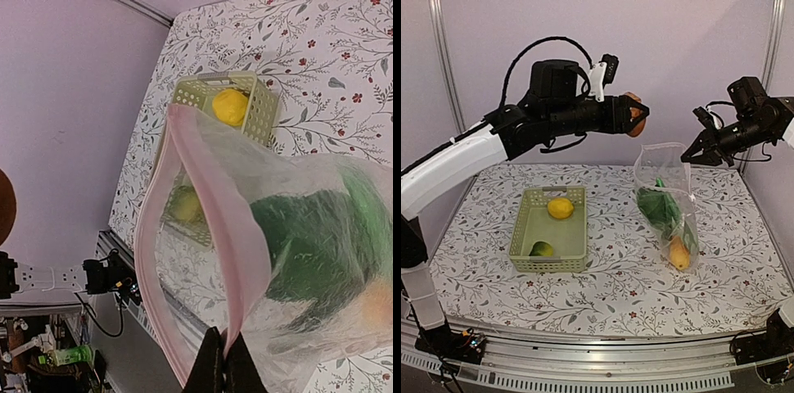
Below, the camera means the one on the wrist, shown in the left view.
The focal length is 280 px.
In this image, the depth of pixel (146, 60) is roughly 32.0 in.
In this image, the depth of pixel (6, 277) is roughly 17.6 in.
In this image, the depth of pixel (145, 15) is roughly 29.5 in.
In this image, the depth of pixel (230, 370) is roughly 2.6 in.
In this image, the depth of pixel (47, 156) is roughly 28.2 in.
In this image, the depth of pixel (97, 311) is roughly 35.0 in.
